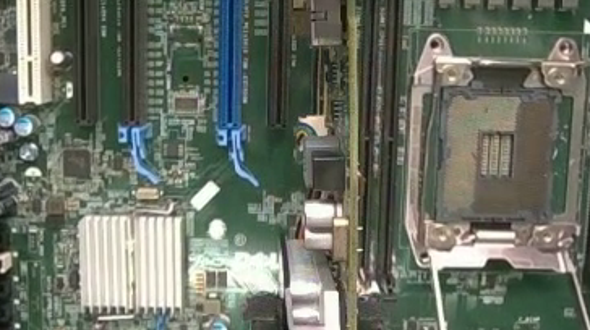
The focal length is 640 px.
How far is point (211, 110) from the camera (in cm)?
27.6
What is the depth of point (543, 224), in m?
0.282
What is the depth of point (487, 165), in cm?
27.9
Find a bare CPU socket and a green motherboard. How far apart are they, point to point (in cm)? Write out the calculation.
Bare CPU socket: pixel (491, 146), depth ≈ 27.8 cm
Green motherboard: pixel (54, 196), depth ≈ 27.9 cm
Gap across the image ≈ 19.2 cm
Depth gap = 27.9 - 27.8 = 0.1 cm
Total distance = √(gap across the image² + depth gap²) = √(19.2² + 0.1²) = 19.2 cm
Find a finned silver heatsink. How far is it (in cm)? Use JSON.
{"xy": [130, 258], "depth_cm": 28.0}
